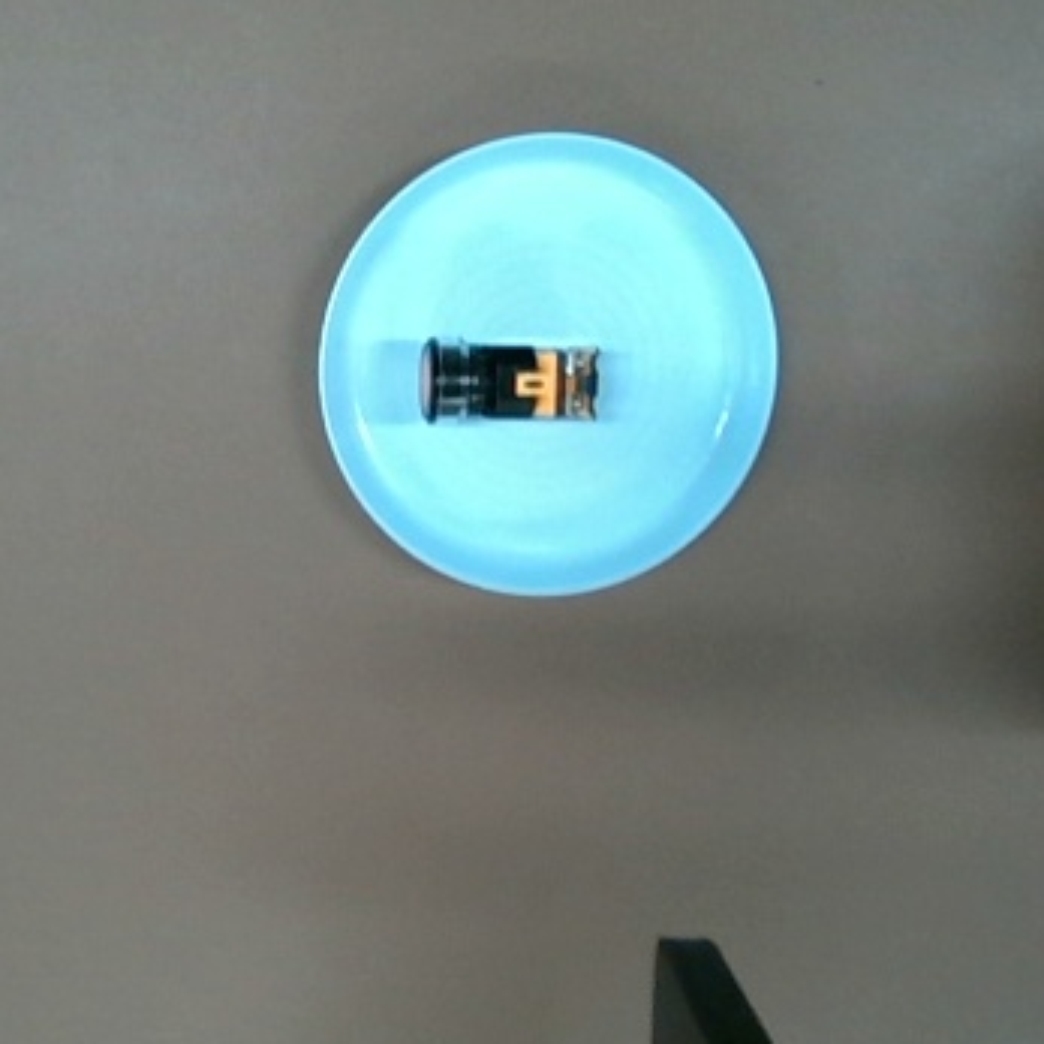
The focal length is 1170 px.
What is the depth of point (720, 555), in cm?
51.0
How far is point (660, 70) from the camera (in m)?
0.47
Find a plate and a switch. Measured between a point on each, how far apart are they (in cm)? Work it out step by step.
Plate: at (434, 503), depth: about 49.7 cm
Switch: at (512, 383), depth: about 45.0 cm
Offset across the image: about 5.2 cm
Depth offset = 49.7 - 45.0 = 4.7 cm
Distance = sqrt(offset across the image^2 + depth offset^2) = sqrt(5.2^2 + 4.7^2) = 7.0 cm
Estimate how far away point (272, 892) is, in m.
0.55
